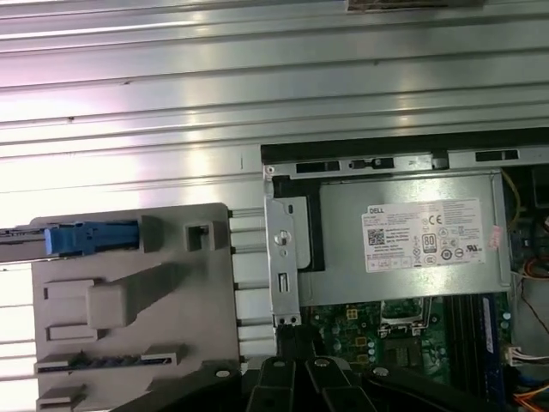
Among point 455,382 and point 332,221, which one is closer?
point 332,221

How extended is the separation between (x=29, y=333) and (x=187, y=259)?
0.20m

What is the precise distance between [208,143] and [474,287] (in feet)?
0.95

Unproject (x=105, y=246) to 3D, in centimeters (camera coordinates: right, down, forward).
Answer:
(-13.5, 3.0, 27.5)

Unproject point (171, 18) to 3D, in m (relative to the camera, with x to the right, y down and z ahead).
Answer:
(-0.115, -0.220, 0.387)

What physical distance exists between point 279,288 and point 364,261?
0.191ft

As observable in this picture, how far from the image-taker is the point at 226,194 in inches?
14.91

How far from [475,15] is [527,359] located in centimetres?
37.2

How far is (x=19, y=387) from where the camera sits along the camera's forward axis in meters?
0.37

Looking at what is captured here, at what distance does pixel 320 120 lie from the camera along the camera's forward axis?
382mm

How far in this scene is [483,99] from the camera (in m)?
0.38

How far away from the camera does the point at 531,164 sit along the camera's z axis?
21.1 cm

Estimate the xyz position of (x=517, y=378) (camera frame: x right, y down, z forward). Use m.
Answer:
(0.243, 0.168, 0.334)

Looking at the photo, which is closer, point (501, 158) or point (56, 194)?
point (501, 158)

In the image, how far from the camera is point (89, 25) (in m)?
0.39

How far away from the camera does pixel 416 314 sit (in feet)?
1.16

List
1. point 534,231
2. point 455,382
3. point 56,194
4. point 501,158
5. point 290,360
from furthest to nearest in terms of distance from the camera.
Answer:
point 56,194
point 455,382
point 534,231
point 501,158
point 290,360

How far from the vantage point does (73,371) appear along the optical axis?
33.7cm

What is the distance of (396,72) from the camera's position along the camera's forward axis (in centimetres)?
38.4

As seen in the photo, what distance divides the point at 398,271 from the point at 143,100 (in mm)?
325

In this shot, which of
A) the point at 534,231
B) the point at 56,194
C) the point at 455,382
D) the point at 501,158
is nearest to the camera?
the point at 501,158

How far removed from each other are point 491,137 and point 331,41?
241mm
